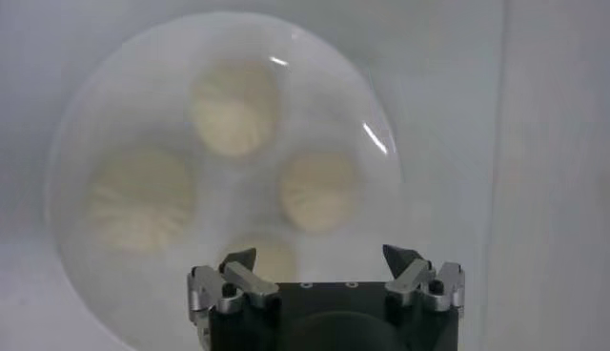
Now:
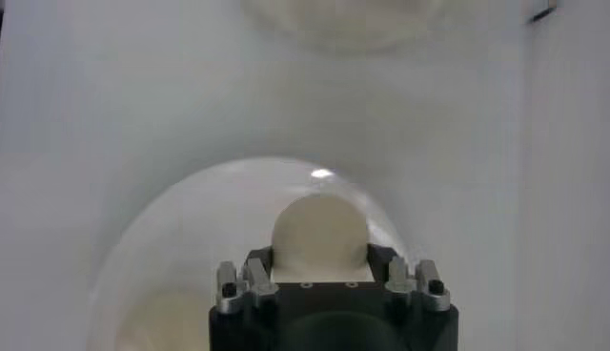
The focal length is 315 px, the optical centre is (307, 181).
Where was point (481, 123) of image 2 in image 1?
[469, 30]
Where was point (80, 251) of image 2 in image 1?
[39, 95]
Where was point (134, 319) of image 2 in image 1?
[106, 178]
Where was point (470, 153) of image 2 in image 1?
[457, 58]
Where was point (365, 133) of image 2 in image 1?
[359, 18]
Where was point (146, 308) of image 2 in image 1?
[119, 168]
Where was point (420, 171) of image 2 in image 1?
[411, 67]
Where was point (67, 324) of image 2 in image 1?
[22, 178]
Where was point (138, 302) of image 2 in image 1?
[111, 160]
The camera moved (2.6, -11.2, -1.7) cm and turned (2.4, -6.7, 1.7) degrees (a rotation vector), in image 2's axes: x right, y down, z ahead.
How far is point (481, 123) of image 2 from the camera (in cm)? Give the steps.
In image 1: (469, 30)
Lens distortion: small
Corrected for the turn = (469, 30) rotated by (-2.4, 6.7, -1.7) degrees = (510, 31)
Shift in y = 31 - 123 = -92 px
Pixels from centre = 31 - 181 = -150 px
Depth = (focal length * move down - pixels from centre * move ahead) / shift = (315 * (-11.2) - (-150) * (-1.7)) / (-92) = (-3528 - 255) / (-92) = -3783 / (-92) = 41.1 cm
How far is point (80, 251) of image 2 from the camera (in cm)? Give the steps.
In image 1: (39, 95)
Lens distortion: small
Corrected for the turn = (39, 95) rotated by (-2.4, 6.7, -1.7) degrees = (97, 122)
Shift in y = 122 - 251 = -129 px
Pixels from centre = 122 - 181 = -59 px
Depth = (focal length * move down - pixels from centre * move ahead) / shift = (315 * (-11.2) - (-59) * (-1.7)) / (-129) = (-3528 - 100.3) / (-129) = -3628.3 / (-129) = 28.1 cm
